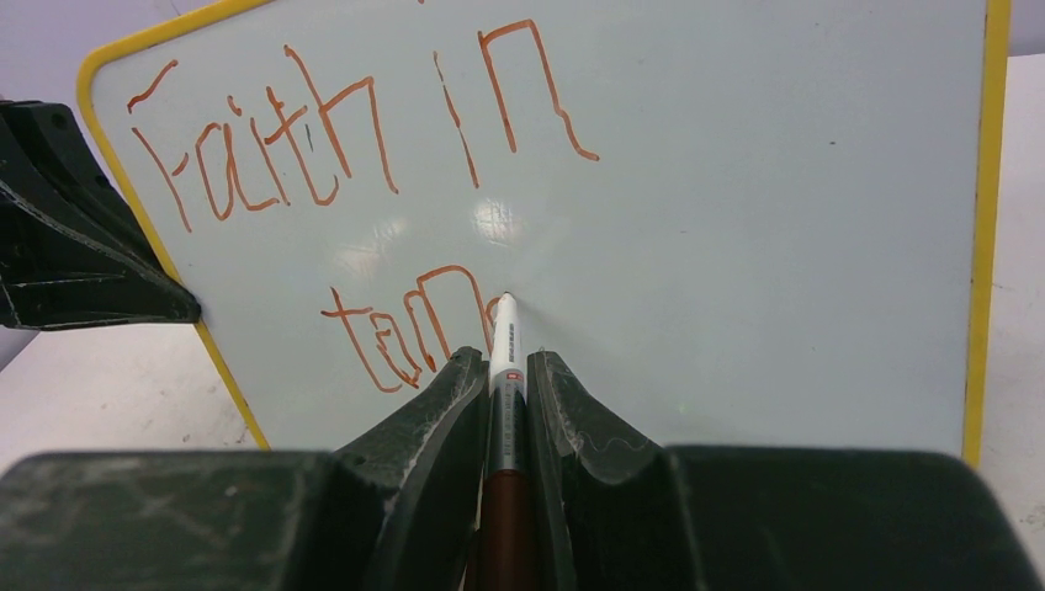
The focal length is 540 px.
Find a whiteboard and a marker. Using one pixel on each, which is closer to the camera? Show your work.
Whiteboard: at (677, 165), depth: about 20.0 cm
Marker: at (505, 528), depth: about 9.1 cm
Compare the depths: 9.1 < 20.0
Answer: marker
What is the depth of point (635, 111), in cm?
19.5
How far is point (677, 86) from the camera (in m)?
0.189
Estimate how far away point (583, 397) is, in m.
0.105
